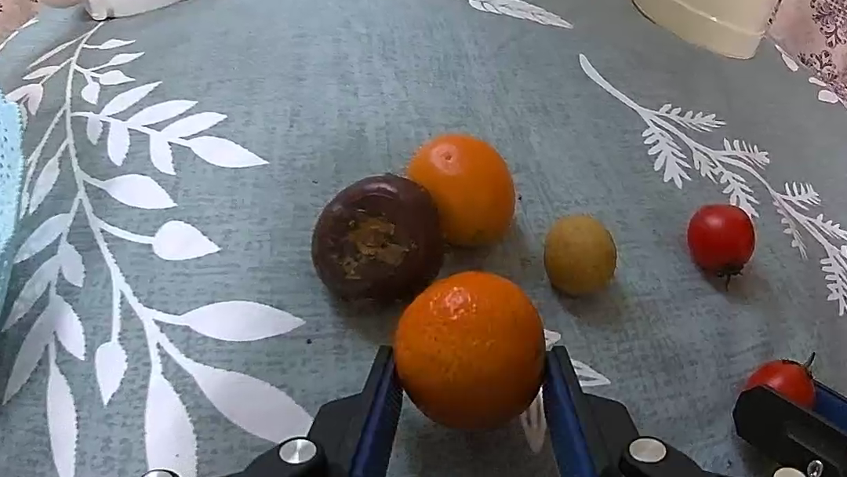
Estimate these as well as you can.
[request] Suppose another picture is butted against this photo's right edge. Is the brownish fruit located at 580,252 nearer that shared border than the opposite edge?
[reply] yes
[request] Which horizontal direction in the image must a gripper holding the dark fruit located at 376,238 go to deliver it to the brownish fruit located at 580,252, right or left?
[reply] right
